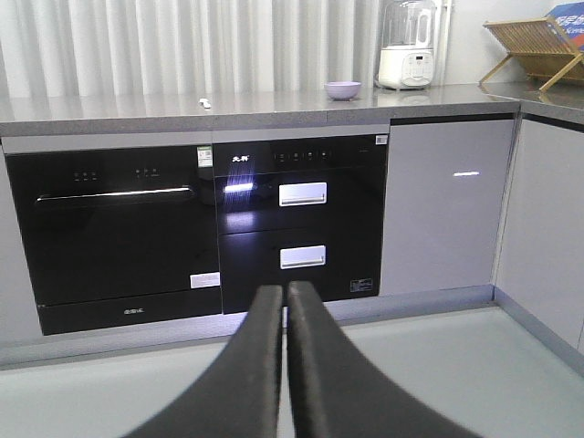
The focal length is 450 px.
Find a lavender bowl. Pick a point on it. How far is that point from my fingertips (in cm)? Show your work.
Where the fingertips would meet: pixel (283, 311), depth ≈ 12.0 cm
Lavender bowl: pixel (345, 90), depth ≈ 157.4 cm
Forward = object depth - fingertip depth = 157.4 - 12.0 = 145.4 cm
Right of the fingertips ≈ 21.9 cm
Down from the fingertips ≈ -40.7 cm
Total distance = √(forward² + right² + down²) = √(145.4² + 21.9² + (-40.7)²) = 152.6 cm
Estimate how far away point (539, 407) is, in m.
1.30
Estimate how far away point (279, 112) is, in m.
1.39
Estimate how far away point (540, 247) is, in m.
1.50
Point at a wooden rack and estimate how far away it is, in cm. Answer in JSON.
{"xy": [536, 41], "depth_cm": 180.7}
